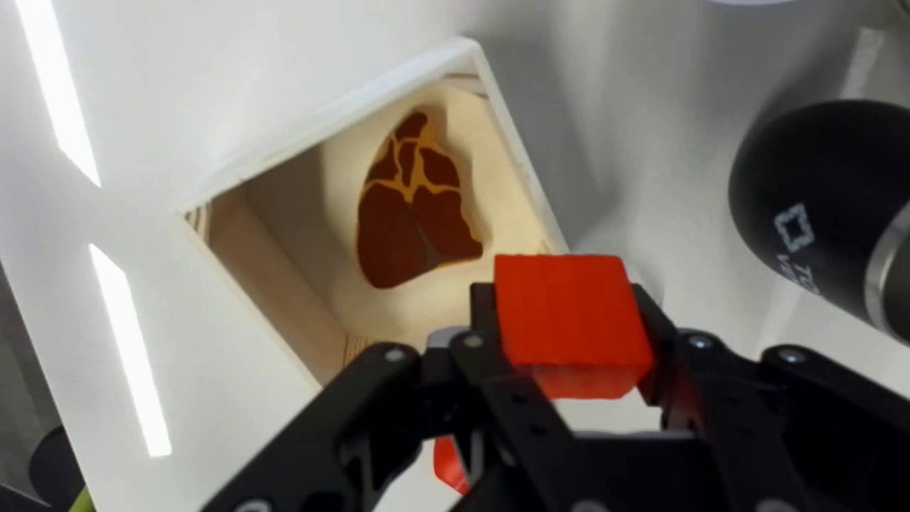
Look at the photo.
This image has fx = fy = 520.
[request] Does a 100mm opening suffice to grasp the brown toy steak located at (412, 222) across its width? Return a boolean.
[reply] true
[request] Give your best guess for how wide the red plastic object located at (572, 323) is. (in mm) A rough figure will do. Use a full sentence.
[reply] A grasp on the red plastic object located at (572, 323) requires a jaw opening of about 39mm.
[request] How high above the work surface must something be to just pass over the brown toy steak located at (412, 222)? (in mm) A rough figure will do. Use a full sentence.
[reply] The top of the brown toy steak located at (412, 222) is 15mm above the work surface.
